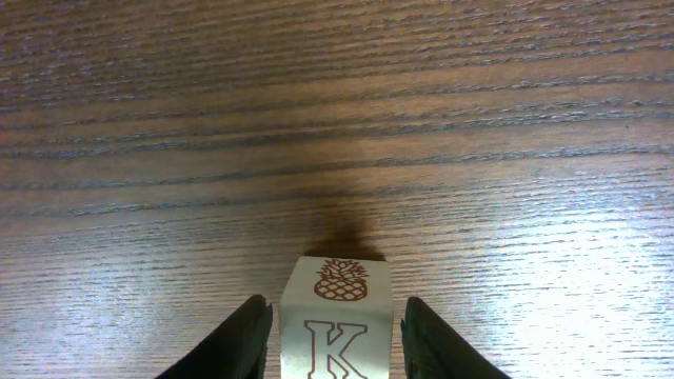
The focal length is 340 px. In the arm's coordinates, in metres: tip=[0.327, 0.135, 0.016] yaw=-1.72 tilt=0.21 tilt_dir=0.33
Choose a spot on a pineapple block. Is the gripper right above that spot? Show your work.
Pineapple block: pixel (335, 299)
Where the gripper would land: (333, 313)
Gap right in the picture ≈ 0.001 m
Gap up in the picture ≈ 0.005 m
Picture right, in the arm's axes = (cos(yaw), sin(yaw)) = (cos(-1.72), sin(-1.72)) = (-0.149, -0.989)
Picture up, in the arm's axes = (-sin(yaw), cos(yaw)) = (0.989, -0.149)
Move = gap right × picture right + gap up × picture up = 0.001 × (-0.149, -0.989) + 0.005 × (0.989, -0.149) = (0.005, -0.002) m
Target = tip + move = (0.327, 0.135) + (0.005, -0.002) = (0.332, 0.133) m
Length of the move = √(0.005² + (-0.002)²) = 0.005 m
Lined up (within 0.02 m)? 0.005 < 0.02, so yes
